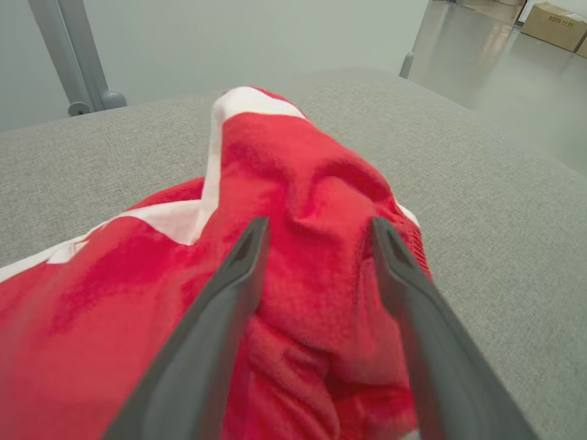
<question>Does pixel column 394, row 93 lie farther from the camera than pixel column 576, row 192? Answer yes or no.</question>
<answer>Yes.</answer>
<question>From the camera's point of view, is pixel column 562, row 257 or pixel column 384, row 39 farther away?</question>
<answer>Pixel column 384, row 39.</answer>
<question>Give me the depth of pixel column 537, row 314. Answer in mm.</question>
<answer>Approx. 201 millimeters.</answer>
